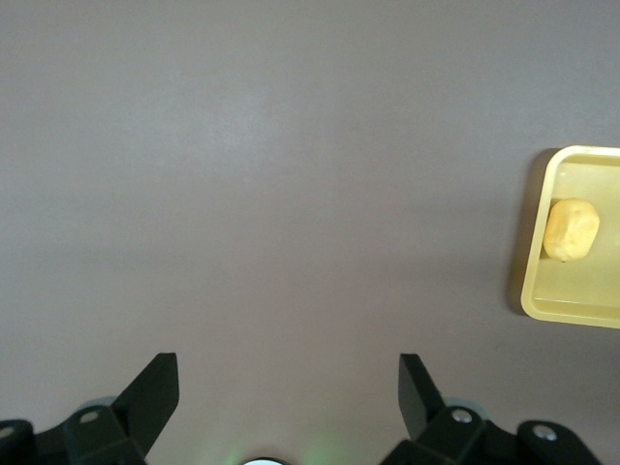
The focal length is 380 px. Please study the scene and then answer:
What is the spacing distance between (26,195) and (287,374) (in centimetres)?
56.3

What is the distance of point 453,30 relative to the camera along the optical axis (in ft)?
1.73

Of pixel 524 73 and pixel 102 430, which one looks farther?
pixel 524 73

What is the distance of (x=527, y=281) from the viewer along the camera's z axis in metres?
0.57

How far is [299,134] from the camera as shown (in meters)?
0.58

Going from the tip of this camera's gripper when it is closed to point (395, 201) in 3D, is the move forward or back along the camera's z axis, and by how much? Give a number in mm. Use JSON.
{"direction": "forward", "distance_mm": 420}

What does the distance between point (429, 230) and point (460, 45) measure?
0.27 m

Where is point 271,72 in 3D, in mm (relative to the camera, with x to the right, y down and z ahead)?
(-63, -251, 570)

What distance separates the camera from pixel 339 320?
0.63 meters

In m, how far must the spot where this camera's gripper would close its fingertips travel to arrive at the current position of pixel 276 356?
0.52

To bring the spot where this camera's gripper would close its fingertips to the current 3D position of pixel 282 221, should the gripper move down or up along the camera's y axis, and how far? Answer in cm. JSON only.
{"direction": "up", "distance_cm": 8.7}

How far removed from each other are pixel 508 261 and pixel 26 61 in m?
0.84

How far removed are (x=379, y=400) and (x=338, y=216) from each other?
332 mm

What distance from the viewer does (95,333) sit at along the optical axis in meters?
0.70

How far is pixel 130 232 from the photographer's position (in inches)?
25.65

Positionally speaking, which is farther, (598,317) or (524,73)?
(598,317)

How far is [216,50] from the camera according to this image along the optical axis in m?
0.57

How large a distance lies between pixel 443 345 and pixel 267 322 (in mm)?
298

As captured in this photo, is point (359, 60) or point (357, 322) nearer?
point (359, 60)

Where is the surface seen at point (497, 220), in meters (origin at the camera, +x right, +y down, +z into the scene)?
(0.282, -0.025, 0.571)

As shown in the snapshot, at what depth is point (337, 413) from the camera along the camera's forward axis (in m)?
0.67

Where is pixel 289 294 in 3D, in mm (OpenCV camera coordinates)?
(-40, 97, 636)

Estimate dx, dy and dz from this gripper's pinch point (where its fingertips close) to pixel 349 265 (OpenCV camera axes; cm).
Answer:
(7.0, -1.4, 45.0)

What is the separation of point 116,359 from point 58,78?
505 mm

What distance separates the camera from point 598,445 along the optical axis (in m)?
0.62

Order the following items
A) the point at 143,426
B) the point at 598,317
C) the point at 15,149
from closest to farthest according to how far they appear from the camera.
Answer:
1. the point at 143,426
2. the point at 598,317
3. the point at 15,149

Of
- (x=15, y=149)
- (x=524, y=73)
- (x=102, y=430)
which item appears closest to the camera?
(x=102, y=430)
